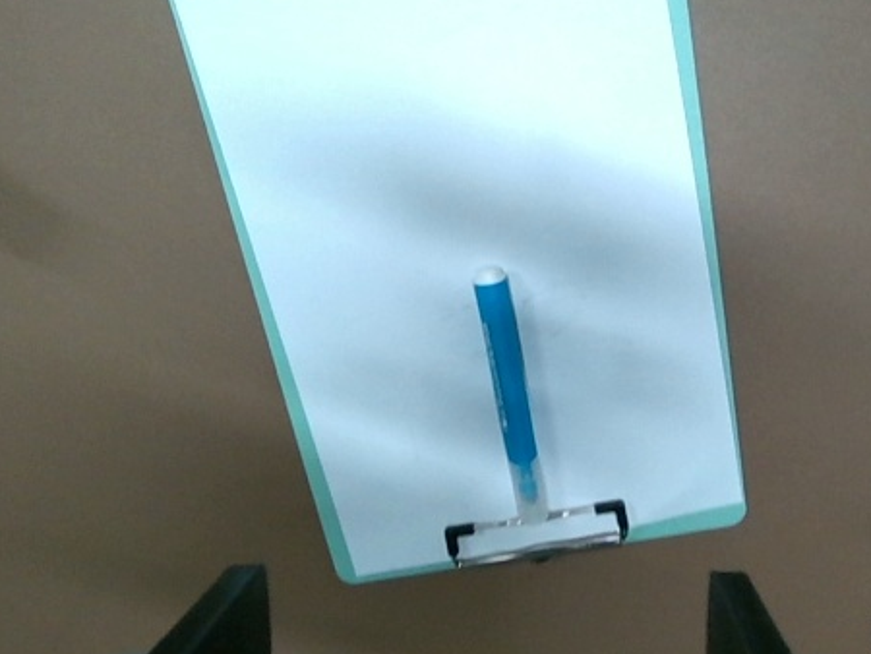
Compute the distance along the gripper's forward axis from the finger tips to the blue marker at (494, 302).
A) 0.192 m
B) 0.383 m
A
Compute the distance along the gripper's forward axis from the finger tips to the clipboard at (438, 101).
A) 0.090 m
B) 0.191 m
B
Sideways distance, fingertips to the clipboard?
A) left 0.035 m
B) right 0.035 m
A
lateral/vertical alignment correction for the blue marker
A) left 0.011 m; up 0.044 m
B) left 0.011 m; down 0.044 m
A
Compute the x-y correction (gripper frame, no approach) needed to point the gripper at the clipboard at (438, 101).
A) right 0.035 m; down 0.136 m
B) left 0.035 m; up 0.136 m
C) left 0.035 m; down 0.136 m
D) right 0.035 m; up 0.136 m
B
